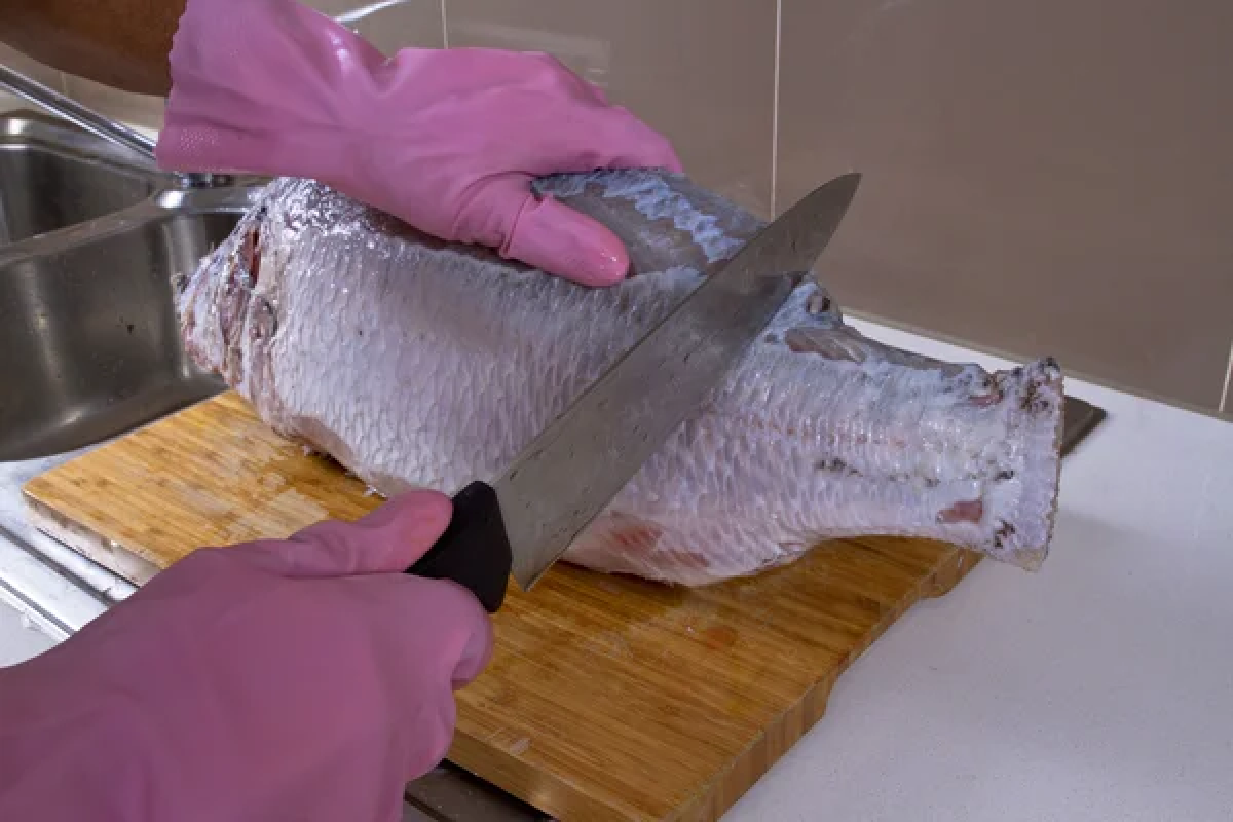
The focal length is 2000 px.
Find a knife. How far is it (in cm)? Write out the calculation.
Location: (629, 412)
Edge pixels: (457, 580), (860, 177)
Apparent span = √((860 − 457)² + (580 − 177)²) = 570 px
Real span ≈ 24.0 cm
Distance = focal length × real span / apparent span = 2000 × 24.0 / 570 = 84.2 cm
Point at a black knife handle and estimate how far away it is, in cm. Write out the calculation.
Location: (473, 547)
Edge pixels: (475, 483), (488, 611)
Apparent span = √((488 − 475)² + (611 − 483)²) = 129 px
Real span ≈ 5.0 cm
Distance = focal length × real span / apparent span = 2000 × 5.0 / 129 = 77.5 cm
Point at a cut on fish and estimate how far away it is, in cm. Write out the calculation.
Location: (541, 338)
Edge pixels: (177, 282), (1059, 479)
Apparent span = √((1059 − 177)² + (479 − 282)²) = 904 px
Real span ≈ 41.1 cm
Distance = focal length × real span / apparent span = 2000 × 41.1 / 904 = 90.9 cm
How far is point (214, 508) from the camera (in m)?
1.002
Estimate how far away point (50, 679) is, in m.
0.682
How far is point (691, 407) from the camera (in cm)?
86.8
